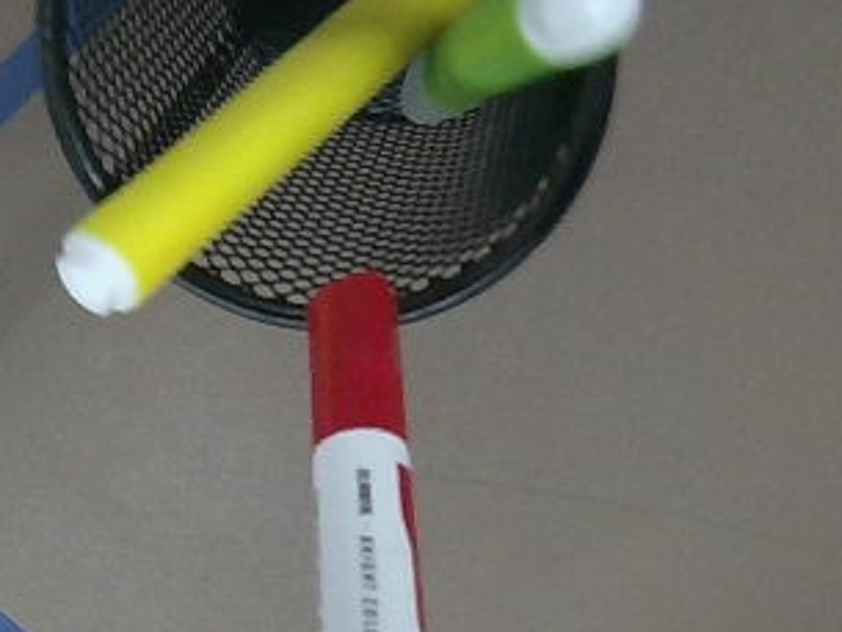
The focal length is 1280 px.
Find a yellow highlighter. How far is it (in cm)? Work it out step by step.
Position in the image: (189, 194)
Opposite edges: (275, 64), (334, 130)
Apparent span = √((334 - 275)² + (130 - 64)²) = 89 px
Physical span ≈ 1.2 cm
Depth = focal length · physical span / apparent span = 1280 · 1.2 / 89 = 17.3 cm
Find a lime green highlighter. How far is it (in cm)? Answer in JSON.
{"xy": [564, 12], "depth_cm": 16.6}
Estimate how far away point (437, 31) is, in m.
0.20
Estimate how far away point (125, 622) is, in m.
0.41
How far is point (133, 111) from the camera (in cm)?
24.0
